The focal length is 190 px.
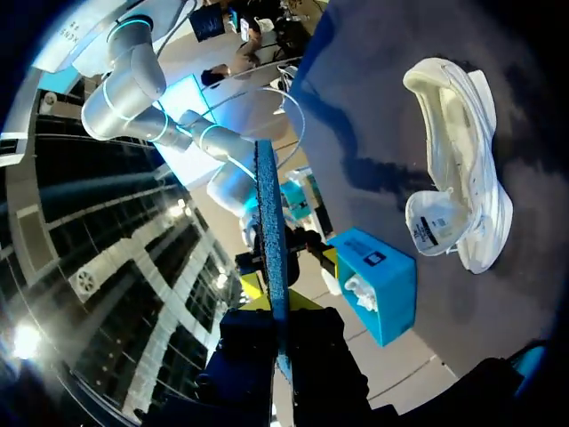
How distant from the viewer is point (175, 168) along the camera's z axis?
1668 mm

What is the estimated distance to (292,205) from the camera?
1732mm

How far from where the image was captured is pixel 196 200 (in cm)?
218.4

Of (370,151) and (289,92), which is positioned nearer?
(370,151)

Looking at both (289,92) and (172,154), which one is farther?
(172,154)

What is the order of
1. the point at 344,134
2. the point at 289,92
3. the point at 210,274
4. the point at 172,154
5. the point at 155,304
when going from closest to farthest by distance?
the point at 344,134, the point at 289,92, the point at 172,154, the point at 155,304, the point at 210,274

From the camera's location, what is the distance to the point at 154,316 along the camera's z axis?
3394mm

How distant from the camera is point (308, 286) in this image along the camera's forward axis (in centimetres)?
248.3

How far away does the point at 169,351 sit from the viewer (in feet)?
10.40

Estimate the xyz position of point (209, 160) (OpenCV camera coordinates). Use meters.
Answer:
(-0.775, -0.602, 1.809)

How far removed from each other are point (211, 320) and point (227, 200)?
6.60 meters

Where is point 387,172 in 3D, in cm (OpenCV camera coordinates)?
(24.4, -10.7, 38.5)

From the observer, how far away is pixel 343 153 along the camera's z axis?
1.822 ft

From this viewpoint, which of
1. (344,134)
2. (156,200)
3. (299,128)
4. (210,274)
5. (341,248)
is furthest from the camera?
(210,274)

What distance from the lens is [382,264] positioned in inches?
17.50

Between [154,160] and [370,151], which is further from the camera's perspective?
[154,160]

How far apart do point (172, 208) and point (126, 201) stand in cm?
193.4

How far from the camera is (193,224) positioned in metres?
6.64

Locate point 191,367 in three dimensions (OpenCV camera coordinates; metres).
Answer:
(-2.461, 4.030, 3.393)

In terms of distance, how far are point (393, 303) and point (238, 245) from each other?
2.37m

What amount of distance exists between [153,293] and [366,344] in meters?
4.84

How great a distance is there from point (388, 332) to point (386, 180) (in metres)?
0.45

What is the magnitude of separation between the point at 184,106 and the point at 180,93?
0.14m
